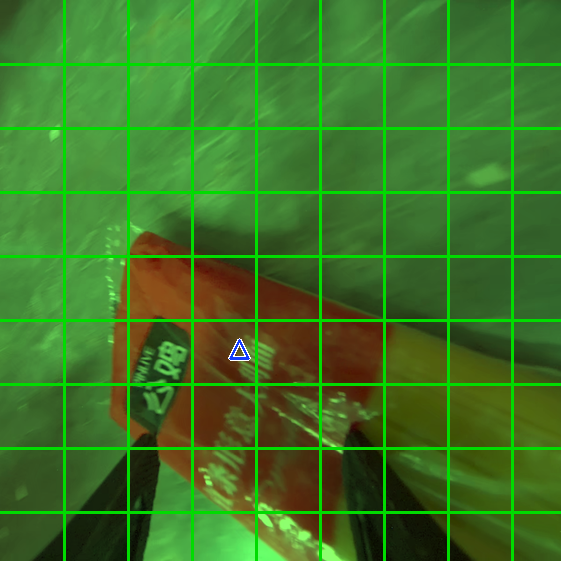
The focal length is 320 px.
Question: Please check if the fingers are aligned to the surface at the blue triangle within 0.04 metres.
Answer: yes

